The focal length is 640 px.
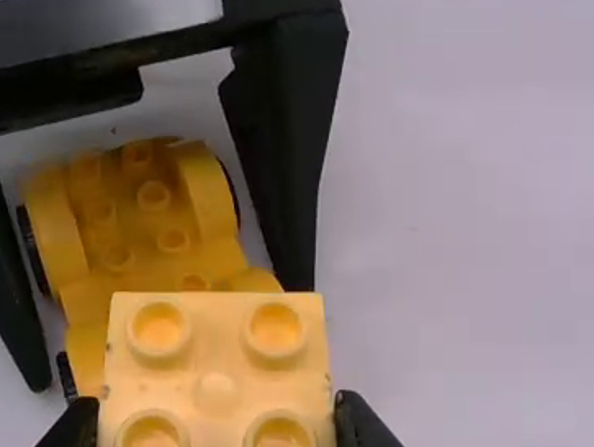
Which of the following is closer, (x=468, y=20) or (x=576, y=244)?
(x=576, y=244)

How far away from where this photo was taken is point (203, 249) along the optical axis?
0.17m

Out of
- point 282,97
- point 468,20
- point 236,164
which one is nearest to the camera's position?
point 282,97

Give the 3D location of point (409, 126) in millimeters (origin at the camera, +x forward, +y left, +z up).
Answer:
(242, -41, 36)

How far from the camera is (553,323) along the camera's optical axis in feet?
0.68

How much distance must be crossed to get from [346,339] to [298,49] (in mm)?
85

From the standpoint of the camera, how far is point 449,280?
20.9 centimetres

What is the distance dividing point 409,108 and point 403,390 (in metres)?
0.11

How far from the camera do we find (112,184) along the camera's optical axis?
0.17 m

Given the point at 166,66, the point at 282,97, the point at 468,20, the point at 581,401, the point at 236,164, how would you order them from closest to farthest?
the point at 282,97, the point at 581,401, the point at 236,164, the point at 166,66, the point at 468,20

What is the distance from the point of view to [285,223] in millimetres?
174

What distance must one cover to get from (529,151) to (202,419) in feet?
0.63

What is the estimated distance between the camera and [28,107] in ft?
0.56

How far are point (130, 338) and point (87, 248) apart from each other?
0.276 ft

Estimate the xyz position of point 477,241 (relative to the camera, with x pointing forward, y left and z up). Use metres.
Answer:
(0.218, -0.057, -0.006)

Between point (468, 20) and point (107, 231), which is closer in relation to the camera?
point (107, 231)

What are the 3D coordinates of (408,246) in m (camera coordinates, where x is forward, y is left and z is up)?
(0.213, -0.035, -0.007)

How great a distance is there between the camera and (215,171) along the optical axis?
0.568ft

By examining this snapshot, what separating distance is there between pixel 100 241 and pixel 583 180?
16.9 cm

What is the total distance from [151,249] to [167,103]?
82 mm

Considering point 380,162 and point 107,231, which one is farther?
point 380,162

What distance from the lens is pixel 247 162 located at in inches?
7.82

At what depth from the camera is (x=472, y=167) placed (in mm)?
235
